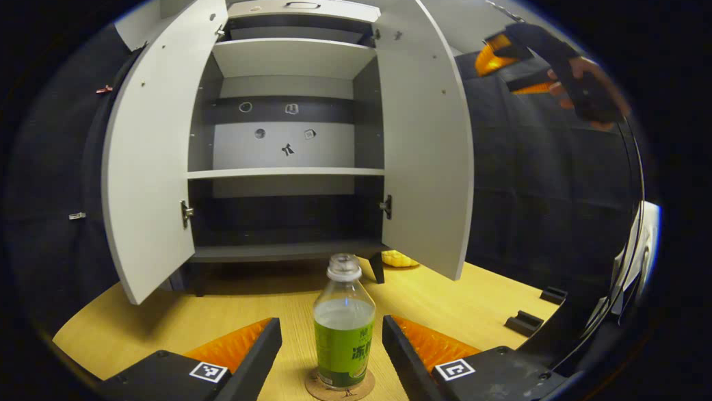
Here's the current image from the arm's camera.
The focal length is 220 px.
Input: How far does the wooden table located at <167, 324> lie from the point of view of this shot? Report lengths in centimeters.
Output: 24.8 cm
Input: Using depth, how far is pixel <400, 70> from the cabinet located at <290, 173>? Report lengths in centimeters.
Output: 38.5 cm
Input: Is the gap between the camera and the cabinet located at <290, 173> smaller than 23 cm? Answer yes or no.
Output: No
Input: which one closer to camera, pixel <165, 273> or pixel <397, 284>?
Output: Pixel <165, 273>
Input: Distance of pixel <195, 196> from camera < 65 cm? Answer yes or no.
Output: Yes
